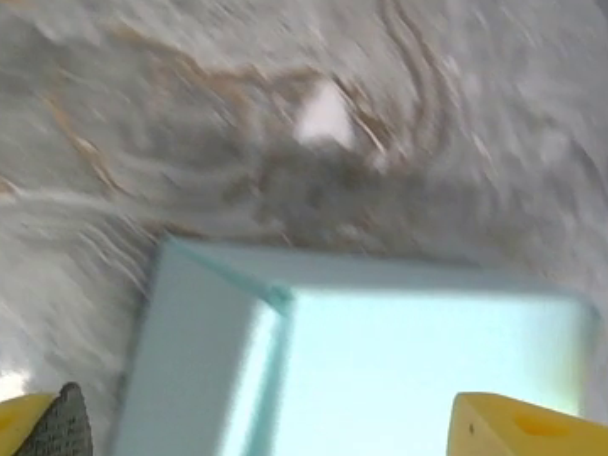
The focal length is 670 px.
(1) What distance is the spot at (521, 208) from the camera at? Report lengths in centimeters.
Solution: 26.8 centimeters
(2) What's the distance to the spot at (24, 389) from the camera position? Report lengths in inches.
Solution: 5.5 inches
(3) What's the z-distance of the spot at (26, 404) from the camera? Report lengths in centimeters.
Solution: 8.5 centimeters
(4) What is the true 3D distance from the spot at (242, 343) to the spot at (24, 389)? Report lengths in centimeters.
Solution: 5.0 centimeters
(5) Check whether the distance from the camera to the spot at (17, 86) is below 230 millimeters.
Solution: Yes
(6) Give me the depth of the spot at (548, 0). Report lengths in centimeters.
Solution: 24.3 centimeters
